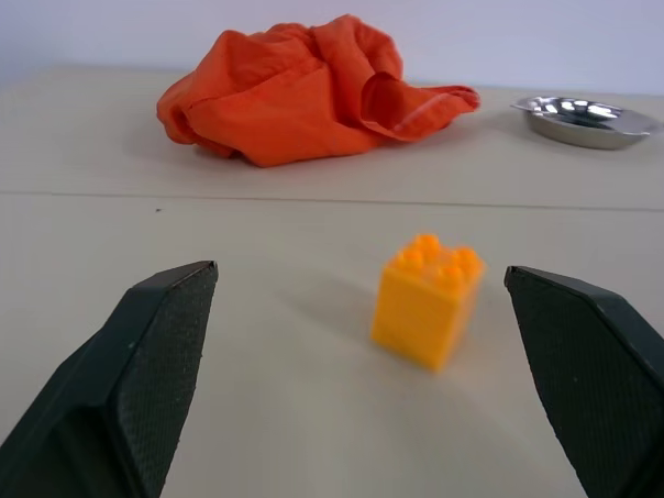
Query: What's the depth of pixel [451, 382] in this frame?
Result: approx. 6.3in
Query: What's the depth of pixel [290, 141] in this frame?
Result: approx. 12.7in
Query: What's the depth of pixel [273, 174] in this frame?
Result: approx. 12.5in
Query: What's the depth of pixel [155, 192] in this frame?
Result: approx. 11.0in
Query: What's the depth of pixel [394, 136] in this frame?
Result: approx. 14.1in
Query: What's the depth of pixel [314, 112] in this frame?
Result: approx. 12.6in
